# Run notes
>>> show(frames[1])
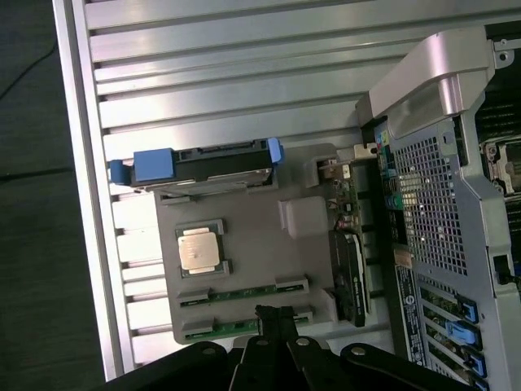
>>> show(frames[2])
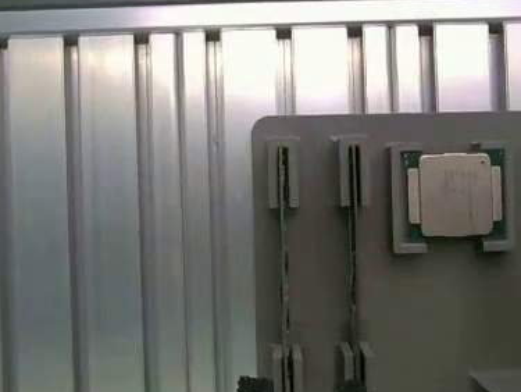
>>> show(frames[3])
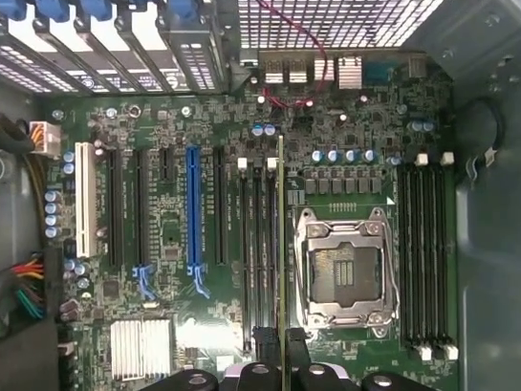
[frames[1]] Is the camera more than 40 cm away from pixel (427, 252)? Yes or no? no
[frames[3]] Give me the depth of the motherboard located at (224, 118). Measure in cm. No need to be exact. 30 cm
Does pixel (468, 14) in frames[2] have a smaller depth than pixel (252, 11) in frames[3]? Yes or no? no
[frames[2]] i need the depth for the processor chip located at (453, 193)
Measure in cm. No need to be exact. 28 cm
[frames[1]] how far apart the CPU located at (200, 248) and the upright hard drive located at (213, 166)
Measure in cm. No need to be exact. 16 cm
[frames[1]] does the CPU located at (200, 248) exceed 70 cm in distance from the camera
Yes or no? no
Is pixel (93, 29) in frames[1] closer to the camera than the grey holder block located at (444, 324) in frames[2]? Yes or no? no
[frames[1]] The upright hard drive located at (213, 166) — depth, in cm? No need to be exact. 22 cm
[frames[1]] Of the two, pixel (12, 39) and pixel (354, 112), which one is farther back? pixel (12, 39)
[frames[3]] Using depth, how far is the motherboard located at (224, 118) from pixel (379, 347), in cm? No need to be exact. 22 cm
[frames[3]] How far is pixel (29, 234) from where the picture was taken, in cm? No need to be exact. 28 cm
